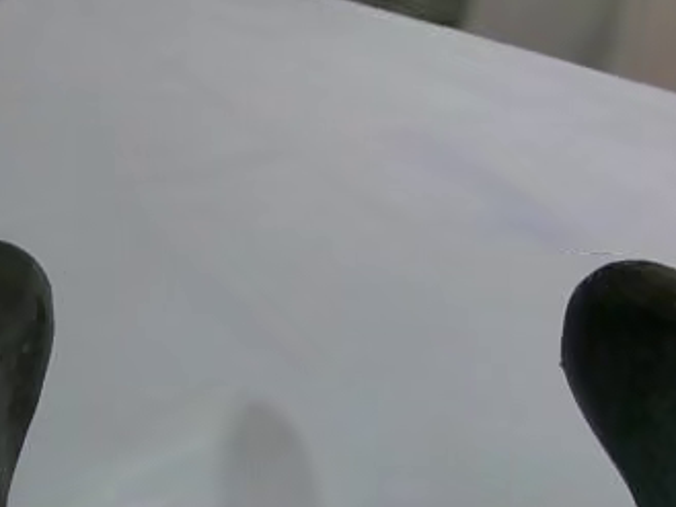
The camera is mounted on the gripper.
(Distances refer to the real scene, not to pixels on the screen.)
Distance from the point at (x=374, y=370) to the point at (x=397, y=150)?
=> 20.1 cm
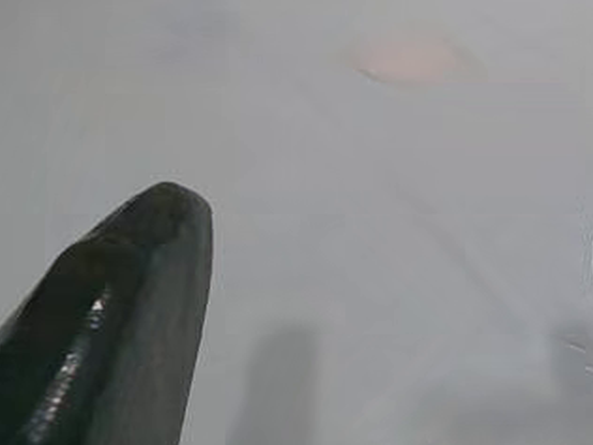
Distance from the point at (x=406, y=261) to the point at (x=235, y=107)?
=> 12.5 cm
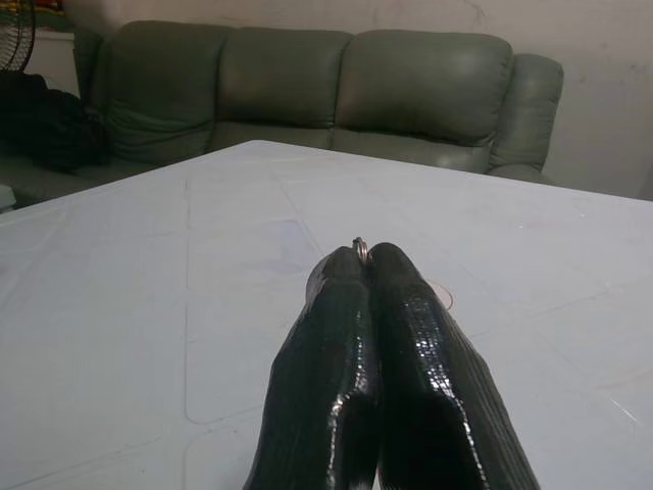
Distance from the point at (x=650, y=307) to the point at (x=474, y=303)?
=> 13.6 cm
